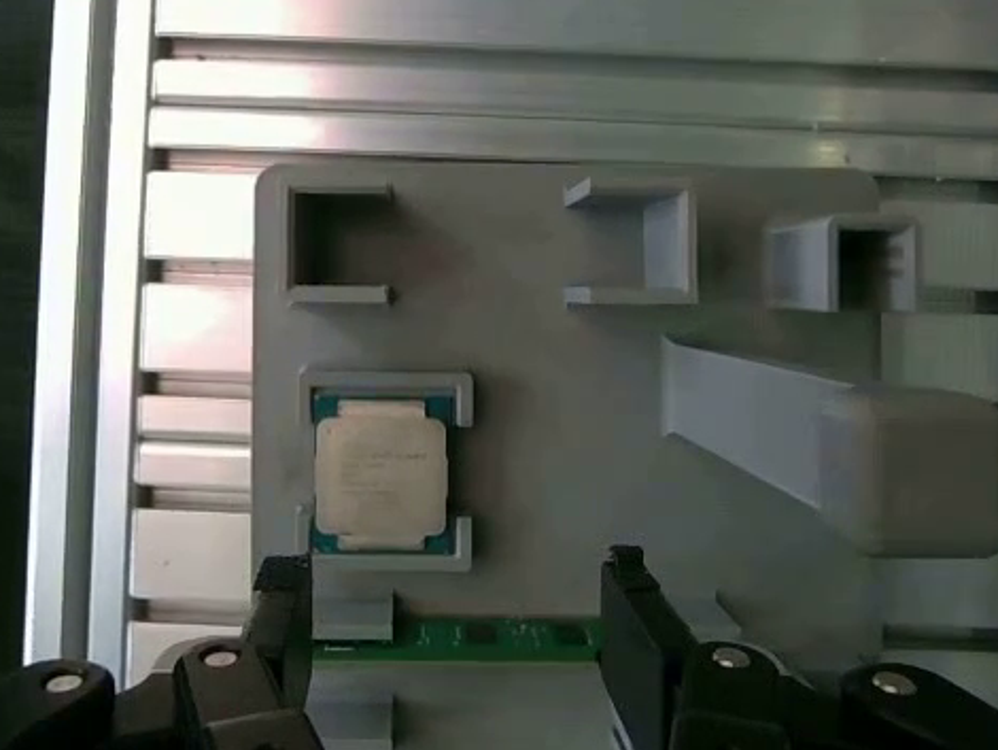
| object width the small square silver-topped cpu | 4 cm. |
